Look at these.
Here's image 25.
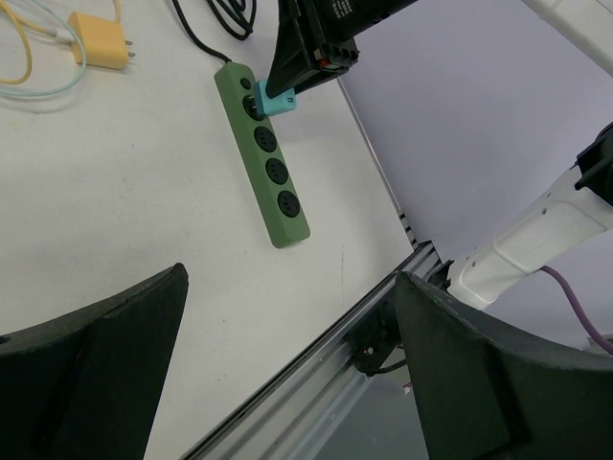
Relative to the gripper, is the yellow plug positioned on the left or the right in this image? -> left
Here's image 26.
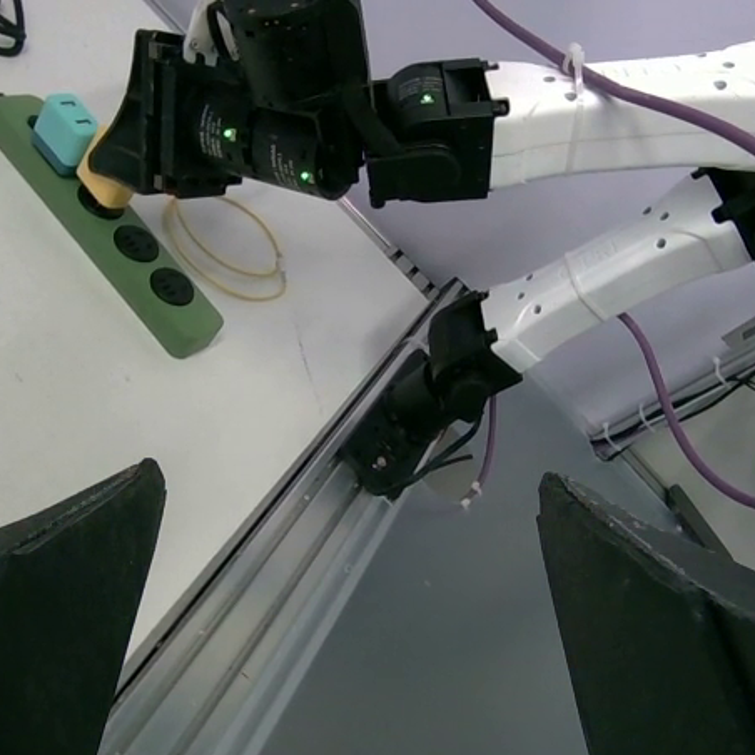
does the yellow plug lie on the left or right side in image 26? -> left
